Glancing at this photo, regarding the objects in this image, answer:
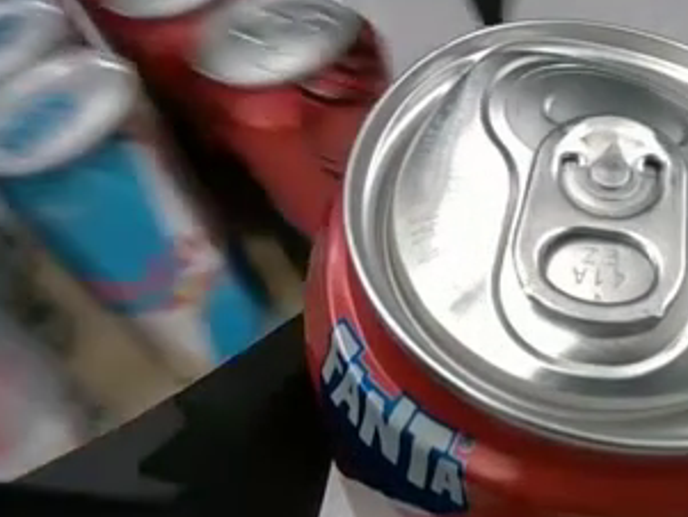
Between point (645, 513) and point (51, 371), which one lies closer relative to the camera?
point (645, 513)

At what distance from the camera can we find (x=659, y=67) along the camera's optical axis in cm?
8.1

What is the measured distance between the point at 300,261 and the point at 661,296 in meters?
0.23

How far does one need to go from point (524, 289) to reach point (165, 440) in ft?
0.11

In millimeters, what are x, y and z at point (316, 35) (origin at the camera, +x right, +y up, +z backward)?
(-8, 70, -234)

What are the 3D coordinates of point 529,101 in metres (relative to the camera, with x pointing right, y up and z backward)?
(0.021, 0.018, -0.080)

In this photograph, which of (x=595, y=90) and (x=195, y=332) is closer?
(x=595, y=90)

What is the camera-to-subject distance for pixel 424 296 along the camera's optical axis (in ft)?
0.23

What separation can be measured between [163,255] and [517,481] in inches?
7.98

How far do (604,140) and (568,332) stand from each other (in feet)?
0.08

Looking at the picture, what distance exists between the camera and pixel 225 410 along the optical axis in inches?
2.98

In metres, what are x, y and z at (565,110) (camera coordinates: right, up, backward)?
(0.025, 0.016, -0.079)

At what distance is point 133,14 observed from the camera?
0.899ft

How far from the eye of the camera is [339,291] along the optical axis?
0.07m

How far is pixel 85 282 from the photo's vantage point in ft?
0.84

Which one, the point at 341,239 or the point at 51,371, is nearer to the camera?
the point at 341,239

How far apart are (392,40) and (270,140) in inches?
11.73

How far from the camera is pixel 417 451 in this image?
0.222 ft

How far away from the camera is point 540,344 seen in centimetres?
6.5

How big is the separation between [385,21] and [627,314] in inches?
19.43

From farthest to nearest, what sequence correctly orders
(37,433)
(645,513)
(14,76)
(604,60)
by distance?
(37,433)
(14,76)
(604,60)
(645,513)

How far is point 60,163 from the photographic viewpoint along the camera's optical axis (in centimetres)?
21.5

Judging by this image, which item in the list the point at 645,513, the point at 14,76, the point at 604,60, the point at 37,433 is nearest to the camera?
the point at 645,513
